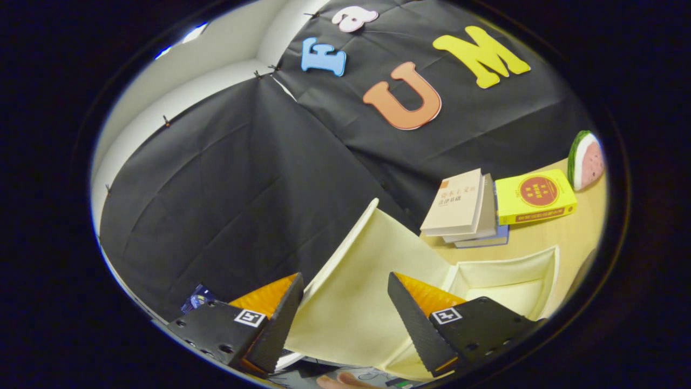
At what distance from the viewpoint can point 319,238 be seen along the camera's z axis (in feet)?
2.739

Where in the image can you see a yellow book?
[534, 195]

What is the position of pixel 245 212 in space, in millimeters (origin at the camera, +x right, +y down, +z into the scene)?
(-502, 84, 725)

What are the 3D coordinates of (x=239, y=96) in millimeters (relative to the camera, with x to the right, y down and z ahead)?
(-758, -789, 793)

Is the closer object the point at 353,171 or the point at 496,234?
the point at 496,234

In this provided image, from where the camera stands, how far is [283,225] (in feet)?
2.611

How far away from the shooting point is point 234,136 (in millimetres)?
756

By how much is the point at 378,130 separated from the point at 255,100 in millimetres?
857

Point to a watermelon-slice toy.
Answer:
(586, 160)

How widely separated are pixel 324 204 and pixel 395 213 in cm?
39.4

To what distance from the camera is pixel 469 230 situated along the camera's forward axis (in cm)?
36.7

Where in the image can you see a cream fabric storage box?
(515, 273)

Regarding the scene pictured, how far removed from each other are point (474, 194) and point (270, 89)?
135.5 cm

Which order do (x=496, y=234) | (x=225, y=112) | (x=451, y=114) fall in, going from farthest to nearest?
(x=225, y=112) > (x=451, y=114) > (x=496, y=234)

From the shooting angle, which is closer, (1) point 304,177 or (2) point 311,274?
(2) point 311,274

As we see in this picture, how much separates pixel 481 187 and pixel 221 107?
4.668ft

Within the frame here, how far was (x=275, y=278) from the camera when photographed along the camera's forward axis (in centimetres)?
70.8

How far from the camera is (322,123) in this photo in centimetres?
100.1

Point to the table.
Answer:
(573, 232)

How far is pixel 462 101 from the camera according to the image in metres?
0.485

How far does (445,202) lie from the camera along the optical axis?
0.507 metres
